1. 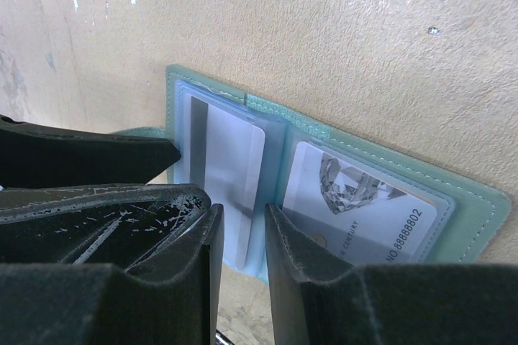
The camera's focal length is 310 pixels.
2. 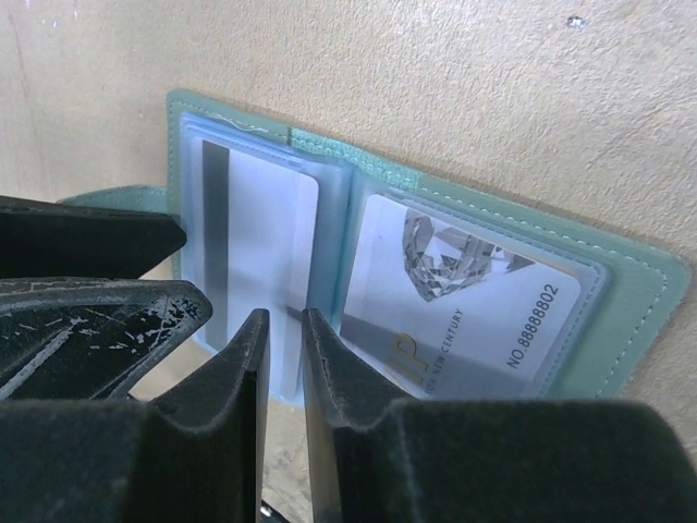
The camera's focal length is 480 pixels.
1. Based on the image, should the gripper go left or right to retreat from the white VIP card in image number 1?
Left
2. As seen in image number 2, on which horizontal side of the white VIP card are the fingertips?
Left
